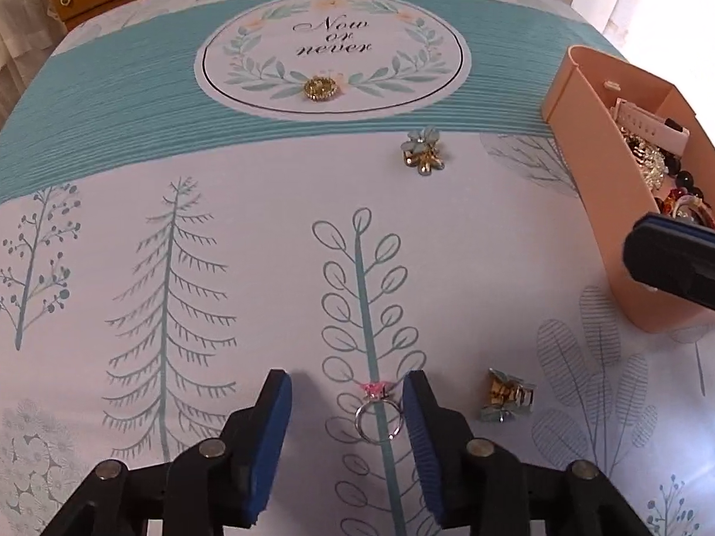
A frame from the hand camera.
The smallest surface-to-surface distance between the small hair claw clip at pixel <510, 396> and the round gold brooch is 0.160 meters.
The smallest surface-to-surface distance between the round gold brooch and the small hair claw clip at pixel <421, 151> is 0.052 meters.
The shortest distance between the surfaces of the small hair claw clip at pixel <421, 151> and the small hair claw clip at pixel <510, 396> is 0.094 meters.
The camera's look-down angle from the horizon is 65 deg.
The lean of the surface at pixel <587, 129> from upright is 1 deg.
